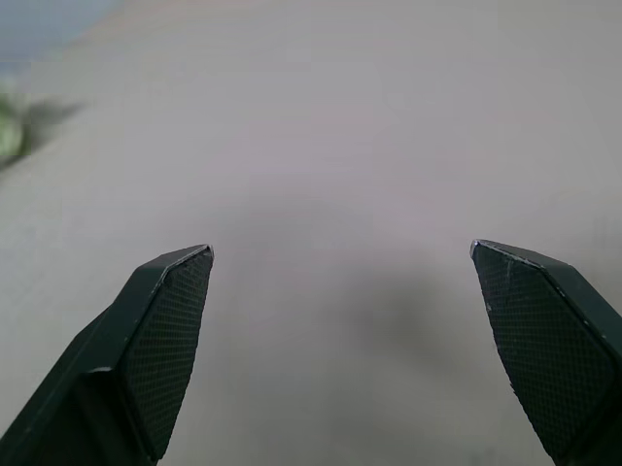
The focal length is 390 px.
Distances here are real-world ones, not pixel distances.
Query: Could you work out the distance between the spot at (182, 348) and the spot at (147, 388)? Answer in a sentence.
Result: A string stretched from the spot at (182, 348) to the spot at (147, 388) would measure 0.016 m.
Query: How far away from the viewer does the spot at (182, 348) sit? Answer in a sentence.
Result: The spot at (182, 348) is at a depth of 0.079 m.
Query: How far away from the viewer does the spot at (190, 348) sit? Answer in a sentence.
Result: The distance from the camera to the spot at (190, 348) comes out to 0.083 m.
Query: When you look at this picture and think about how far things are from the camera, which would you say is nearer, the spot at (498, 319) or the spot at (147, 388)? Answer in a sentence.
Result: The nearer to the camera, of the spot at (498, 319) and the spot at (147, 388), is the spot at (147, 388).
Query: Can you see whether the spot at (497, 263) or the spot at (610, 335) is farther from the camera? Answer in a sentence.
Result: Between the spot at (497, 263) and the spot at (610, 335), the one lying at greater depth is the spot at (497, 263).
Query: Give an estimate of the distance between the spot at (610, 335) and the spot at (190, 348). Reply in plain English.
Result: Straight-line distance, the spot at (610, 335) to the spot at (190, 348): 0.078 m.
